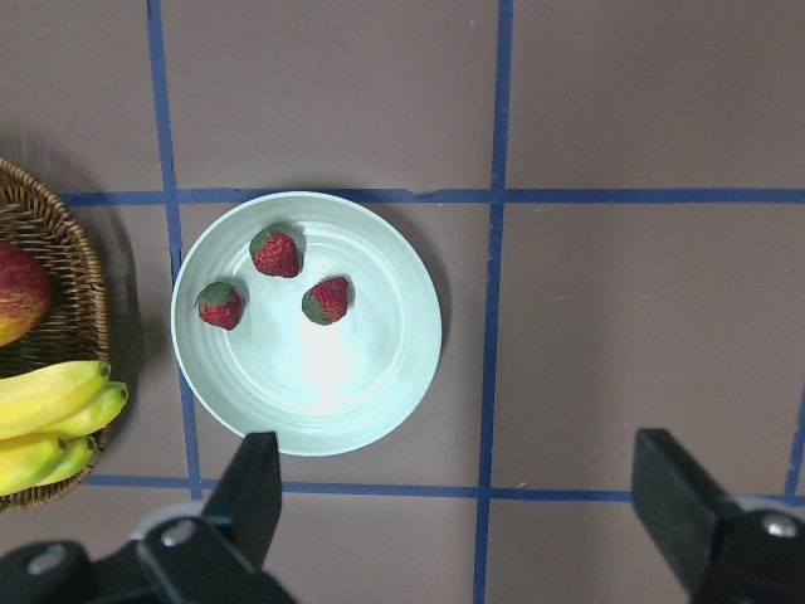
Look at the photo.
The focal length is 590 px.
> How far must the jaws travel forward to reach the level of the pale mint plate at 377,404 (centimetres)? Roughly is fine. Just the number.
28
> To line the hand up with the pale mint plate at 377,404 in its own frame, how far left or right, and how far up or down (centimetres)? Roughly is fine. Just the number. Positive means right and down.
(-4, 10)
